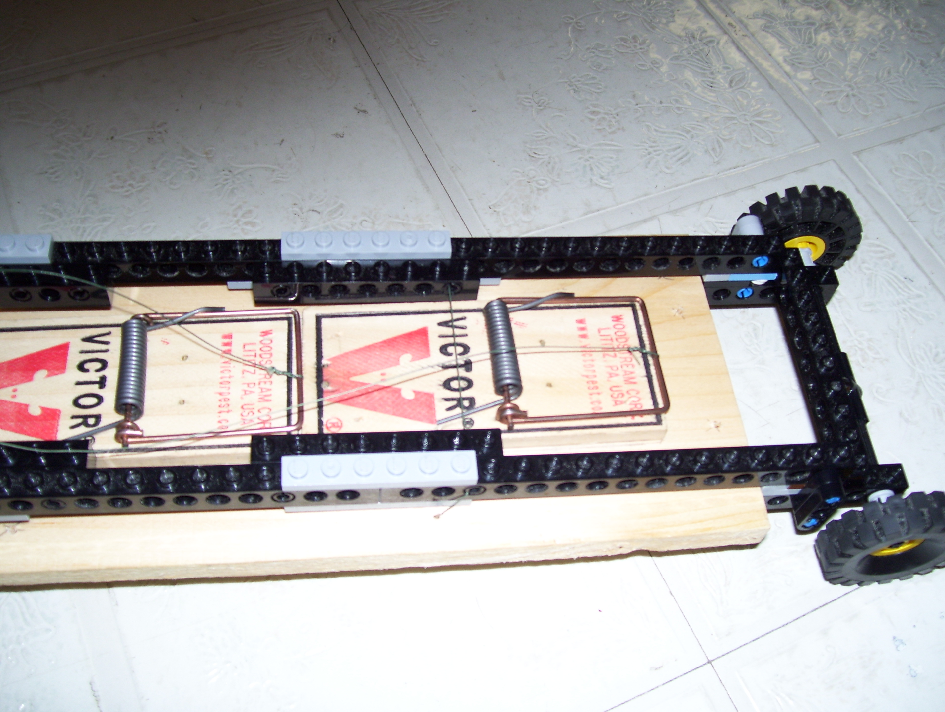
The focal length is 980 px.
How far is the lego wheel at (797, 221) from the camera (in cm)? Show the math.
Edge pixels: (753, 203), (849, 258)
Physical size ≈ 3.7 cm
Apparent size = √((849 - 753)² + (258 - 203)²) = 111 px
Depth = focal length · physical size / apparent size = 980 · 3.7 / 111 = 32.7 cm
